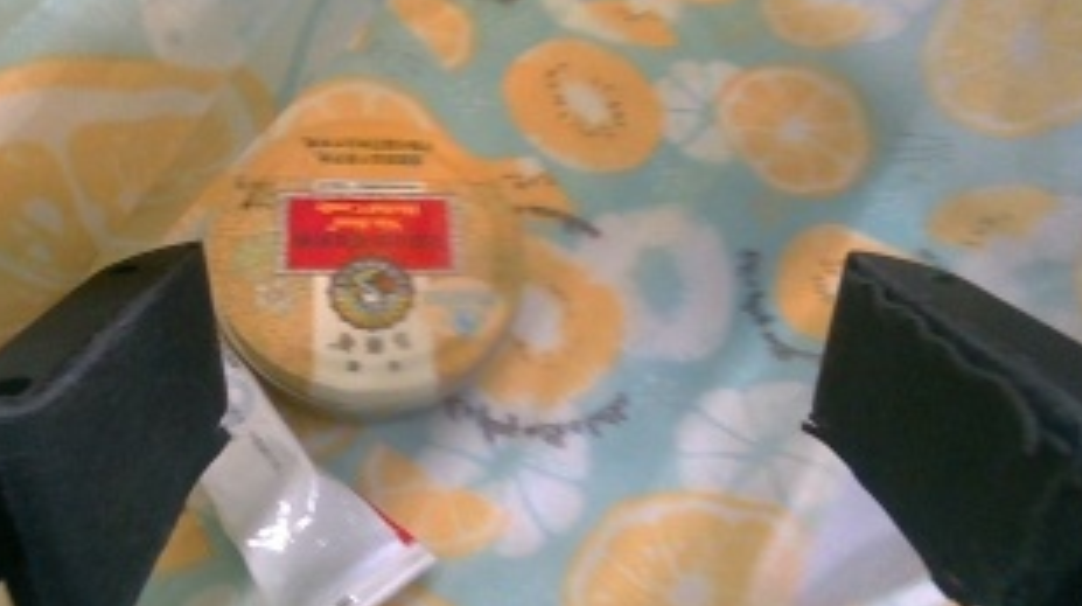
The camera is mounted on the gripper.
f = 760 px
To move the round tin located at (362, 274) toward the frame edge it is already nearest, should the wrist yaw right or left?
right
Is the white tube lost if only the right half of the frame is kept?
yes
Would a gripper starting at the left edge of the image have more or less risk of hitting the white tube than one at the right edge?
more
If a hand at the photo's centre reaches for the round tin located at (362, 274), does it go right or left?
left
